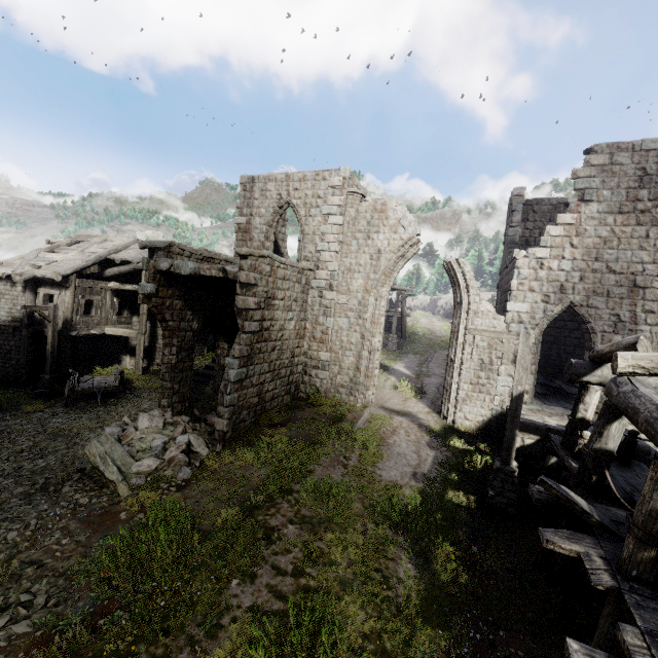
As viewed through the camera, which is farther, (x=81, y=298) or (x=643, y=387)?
(x=81, y=298)

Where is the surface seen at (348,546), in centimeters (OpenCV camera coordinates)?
(41, 472, 715)

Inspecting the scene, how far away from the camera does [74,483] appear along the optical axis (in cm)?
877

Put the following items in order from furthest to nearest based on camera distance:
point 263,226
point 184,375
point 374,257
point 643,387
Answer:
1. point 263,226
2. point 374,257
3. point 184,375
4. point 643,387

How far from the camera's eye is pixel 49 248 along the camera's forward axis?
68.4ft

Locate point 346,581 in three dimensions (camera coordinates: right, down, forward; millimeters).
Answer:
(346, 4855, 6328)

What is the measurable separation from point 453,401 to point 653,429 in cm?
961

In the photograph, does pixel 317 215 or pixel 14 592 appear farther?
pixel 317 215

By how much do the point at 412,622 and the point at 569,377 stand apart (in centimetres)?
628

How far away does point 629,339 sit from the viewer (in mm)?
6117

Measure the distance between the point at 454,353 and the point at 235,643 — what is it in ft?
37.4

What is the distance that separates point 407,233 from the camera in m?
14.2

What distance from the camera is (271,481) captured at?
9000 mm

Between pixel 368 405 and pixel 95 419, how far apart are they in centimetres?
1114

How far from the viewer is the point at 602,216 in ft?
38.1

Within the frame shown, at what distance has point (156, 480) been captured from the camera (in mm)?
9039

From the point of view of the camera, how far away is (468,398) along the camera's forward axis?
13.5 meters

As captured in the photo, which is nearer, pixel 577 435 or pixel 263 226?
pixel 577 435

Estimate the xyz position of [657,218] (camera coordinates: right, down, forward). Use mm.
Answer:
(11053, -3719, 11070)

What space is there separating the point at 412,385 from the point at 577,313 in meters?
7.53

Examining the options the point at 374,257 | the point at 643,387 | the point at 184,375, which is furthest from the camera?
the point at 374,257

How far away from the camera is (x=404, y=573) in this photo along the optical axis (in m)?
6.57

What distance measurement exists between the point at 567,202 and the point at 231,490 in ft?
48.4
